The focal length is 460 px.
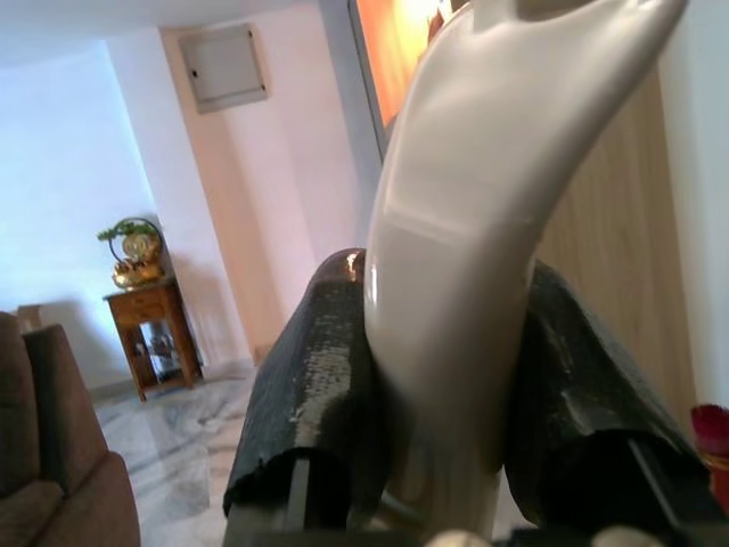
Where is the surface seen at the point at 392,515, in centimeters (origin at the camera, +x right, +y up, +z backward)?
(0.4, -3.8, -7.1)

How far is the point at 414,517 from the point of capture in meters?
0.071

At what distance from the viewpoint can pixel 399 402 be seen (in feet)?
0.205

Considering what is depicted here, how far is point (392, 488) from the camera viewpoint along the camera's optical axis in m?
0.070

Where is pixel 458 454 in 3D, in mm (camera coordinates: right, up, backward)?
(13, -26, -65)

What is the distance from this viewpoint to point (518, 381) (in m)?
0.063

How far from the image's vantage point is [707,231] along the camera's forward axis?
98.7 centimetres

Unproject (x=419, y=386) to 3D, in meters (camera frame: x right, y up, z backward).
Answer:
(0.007, -0.016, -0.061)

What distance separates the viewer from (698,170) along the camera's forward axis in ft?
3.190

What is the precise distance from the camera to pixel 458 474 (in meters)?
0.067

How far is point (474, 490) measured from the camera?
2.72 inches

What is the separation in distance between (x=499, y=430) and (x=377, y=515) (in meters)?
0.023

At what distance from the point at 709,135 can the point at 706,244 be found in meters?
0.233

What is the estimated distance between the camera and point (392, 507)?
70 millimetres
